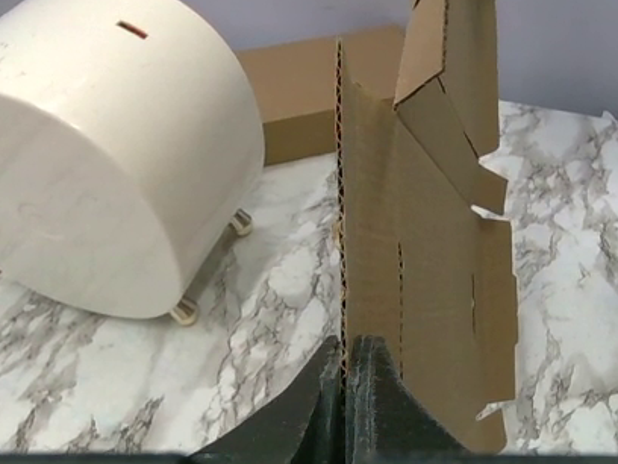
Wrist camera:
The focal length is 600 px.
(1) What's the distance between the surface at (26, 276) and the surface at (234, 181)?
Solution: 21.1 centimeters
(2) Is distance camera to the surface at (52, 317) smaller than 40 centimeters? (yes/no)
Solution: No
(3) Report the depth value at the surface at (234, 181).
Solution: 53.1 centimeters
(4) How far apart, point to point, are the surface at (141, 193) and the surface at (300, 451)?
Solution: 36.7 centimeters
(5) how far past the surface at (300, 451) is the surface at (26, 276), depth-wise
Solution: 48.9 centimeters
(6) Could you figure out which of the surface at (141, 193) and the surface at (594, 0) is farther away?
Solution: The surface at (594, 0)
